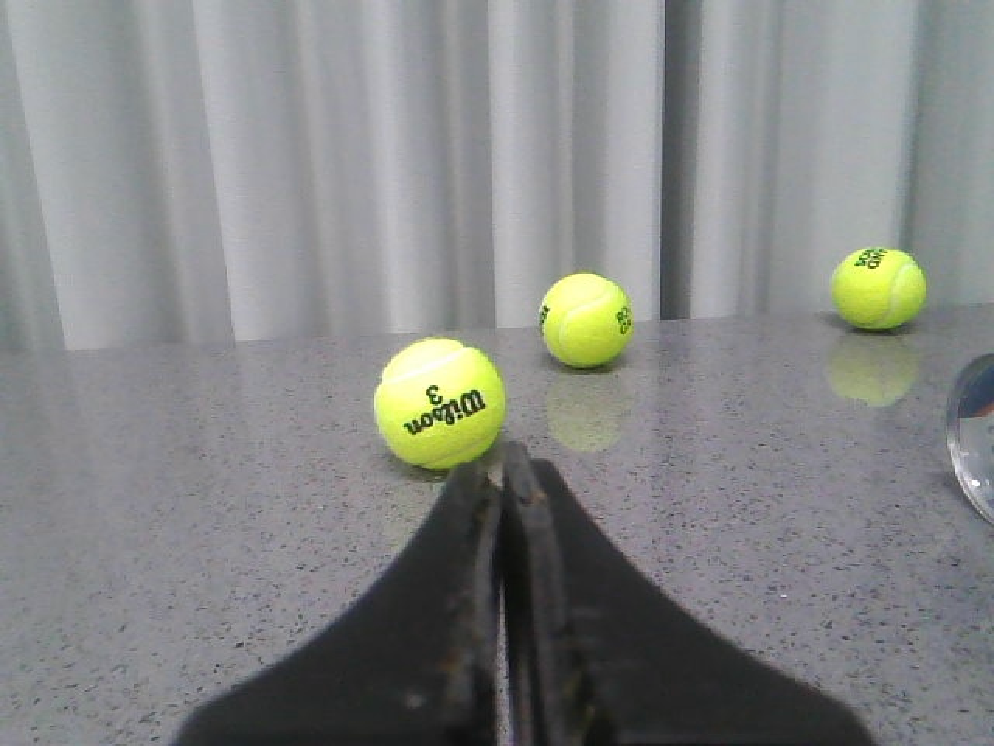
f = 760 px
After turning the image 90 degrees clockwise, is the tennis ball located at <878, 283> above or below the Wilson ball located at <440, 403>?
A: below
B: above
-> A
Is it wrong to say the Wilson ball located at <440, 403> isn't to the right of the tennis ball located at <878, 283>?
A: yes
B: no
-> B
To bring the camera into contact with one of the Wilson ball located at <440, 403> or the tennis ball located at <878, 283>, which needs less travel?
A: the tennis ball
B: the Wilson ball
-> B
